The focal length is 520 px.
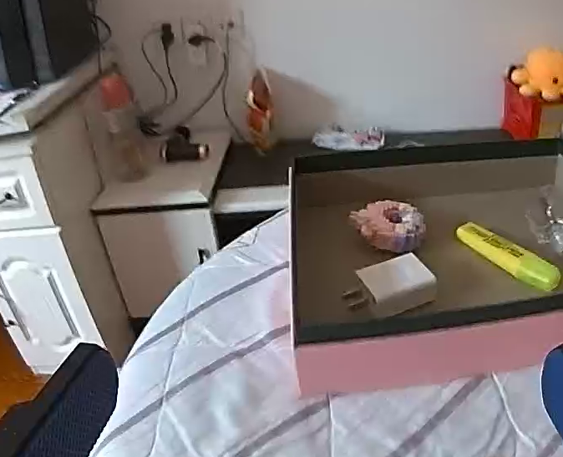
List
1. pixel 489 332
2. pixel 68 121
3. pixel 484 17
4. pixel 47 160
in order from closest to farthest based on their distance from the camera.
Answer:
pixel 489 332
pixel 47 160
pixel 68 121
pixel 484 17

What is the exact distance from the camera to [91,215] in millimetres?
1166

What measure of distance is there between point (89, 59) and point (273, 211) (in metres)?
0.619

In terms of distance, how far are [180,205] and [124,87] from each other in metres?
0.303

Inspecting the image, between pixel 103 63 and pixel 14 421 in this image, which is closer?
pixel 14 421

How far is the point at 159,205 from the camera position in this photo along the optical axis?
1.145 meters

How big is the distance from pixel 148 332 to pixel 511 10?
4.246 ft

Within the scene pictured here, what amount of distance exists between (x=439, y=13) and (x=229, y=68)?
1.923ft

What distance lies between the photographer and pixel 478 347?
0.287 meters

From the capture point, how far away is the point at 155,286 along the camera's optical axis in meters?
1.280

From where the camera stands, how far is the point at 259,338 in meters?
0.355

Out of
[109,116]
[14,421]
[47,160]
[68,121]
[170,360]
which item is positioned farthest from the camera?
[109,116]

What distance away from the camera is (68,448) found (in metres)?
0.087

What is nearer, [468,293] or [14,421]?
[14,421]

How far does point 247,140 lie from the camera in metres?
1.437

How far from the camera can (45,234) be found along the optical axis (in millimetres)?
1018

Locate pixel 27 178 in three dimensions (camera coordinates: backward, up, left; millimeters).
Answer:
(-943, 93, 513)

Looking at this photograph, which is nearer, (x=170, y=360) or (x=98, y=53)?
(x=170, y=360)

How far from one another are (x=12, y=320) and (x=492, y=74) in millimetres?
1442

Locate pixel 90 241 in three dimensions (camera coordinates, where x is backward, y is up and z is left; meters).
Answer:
(-1.156, -0.035, 0.450)

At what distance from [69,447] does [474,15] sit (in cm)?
141.1

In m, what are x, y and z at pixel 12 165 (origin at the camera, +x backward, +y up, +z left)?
(-0.927, 0.119, 0.542)

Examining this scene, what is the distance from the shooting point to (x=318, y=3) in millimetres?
1244
